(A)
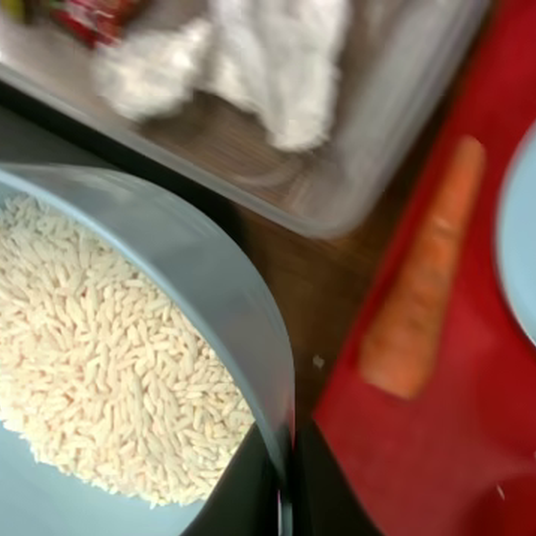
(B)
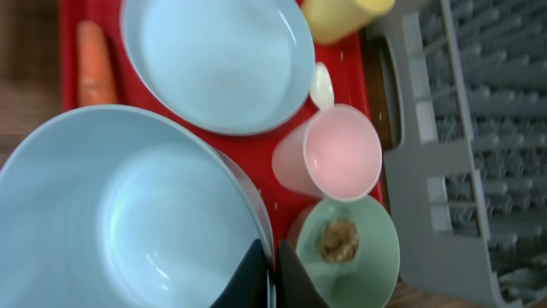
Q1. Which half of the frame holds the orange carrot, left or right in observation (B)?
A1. left

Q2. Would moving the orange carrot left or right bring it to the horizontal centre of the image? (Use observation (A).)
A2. left

